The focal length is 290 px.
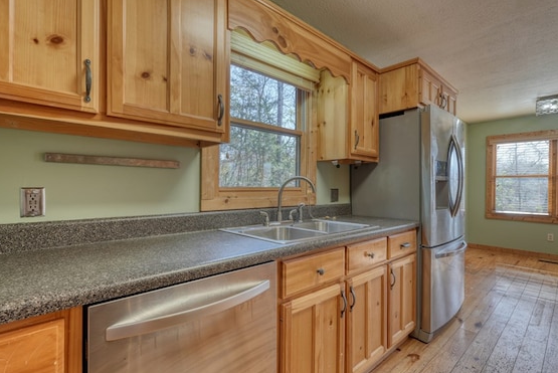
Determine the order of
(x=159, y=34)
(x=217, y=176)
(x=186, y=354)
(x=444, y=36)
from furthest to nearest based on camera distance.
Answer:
(x=444, y=36) > (x=217, y=176) > (x=159, y=34) > (x=186, y=354)

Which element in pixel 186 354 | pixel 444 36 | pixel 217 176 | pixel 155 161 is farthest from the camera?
pixel 444 36

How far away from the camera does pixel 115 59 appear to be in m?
1.08

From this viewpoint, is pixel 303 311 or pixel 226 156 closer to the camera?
pixel 303 311

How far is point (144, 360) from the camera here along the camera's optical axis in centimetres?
84

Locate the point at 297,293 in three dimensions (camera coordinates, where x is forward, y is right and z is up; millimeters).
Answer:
(1287, 83, -479)

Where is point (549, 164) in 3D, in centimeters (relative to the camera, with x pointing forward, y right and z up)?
(440, 423, 34)

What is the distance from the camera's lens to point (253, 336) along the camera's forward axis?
1113 mm

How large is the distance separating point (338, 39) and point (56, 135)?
80.3 inches

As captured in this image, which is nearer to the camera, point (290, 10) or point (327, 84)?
point (290, 10)

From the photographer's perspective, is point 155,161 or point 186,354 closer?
point 186,354

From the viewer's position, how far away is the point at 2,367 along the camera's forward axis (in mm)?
649

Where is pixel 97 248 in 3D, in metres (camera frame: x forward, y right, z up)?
(1.18, -0.73, -0.25)

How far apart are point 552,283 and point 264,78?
13.4 ft

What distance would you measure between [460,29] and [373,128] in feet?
3.10

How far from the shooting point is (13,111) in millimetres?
918

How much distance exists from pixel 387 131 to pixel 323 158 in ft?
1.94

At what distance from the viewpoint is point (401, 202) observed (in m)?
2.26

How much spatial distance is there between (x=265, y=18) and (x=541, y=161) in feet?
17.0

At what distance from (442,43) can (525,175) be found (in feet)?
12.0

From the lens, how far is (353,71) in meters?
2.16

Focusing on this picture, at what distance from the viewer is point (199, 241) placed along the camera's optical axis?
134 cm

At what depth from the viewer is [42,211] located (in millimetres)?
1196
